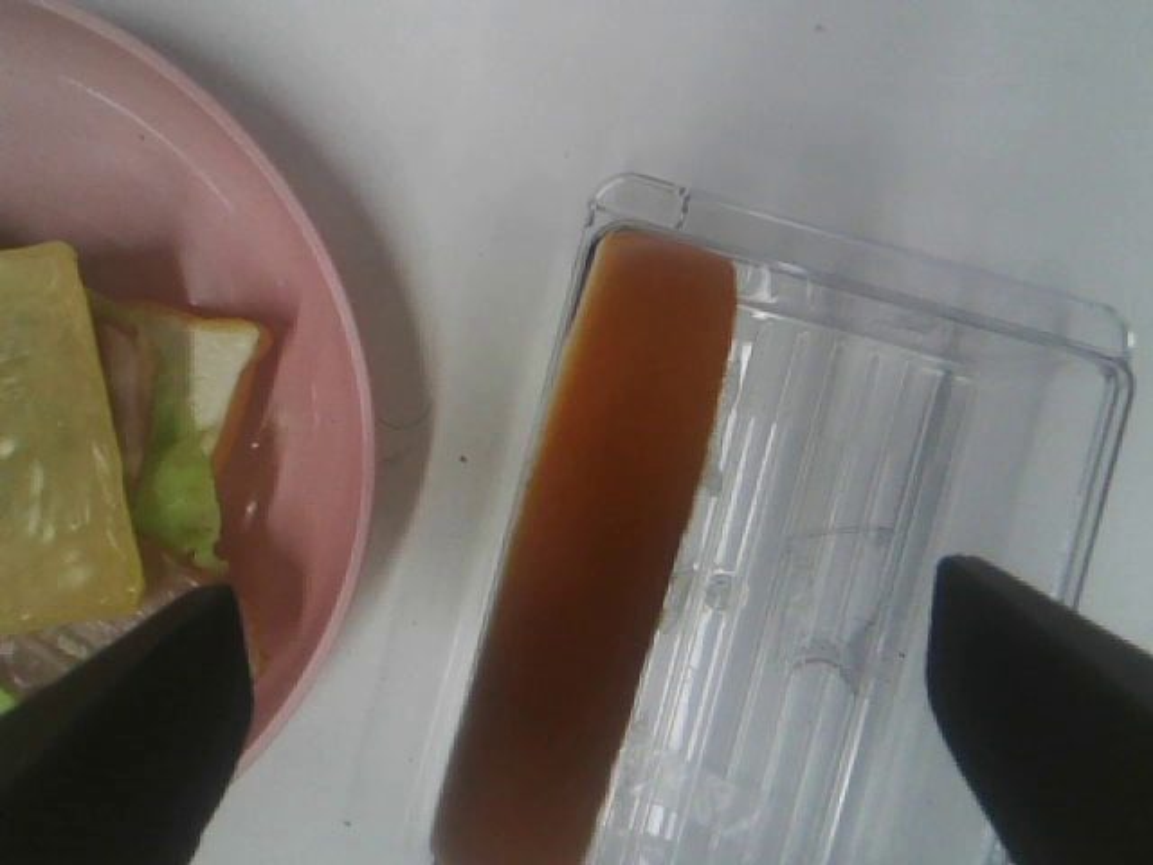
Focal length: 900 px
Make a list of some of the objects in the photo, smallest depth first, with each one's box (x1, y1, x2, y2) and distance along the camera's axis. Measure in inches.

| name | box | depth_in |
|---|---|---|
| brown rectangular bar | [432, 231, 735, 865] | 4.5 |
| sandwich | [0, 241, 270, 667] | 7.9 |
| pink plate | [0, 2, 375, 764] | 9.0 |
| clear plastic tray | [571, 175, 1131, 865] | 10.6 |

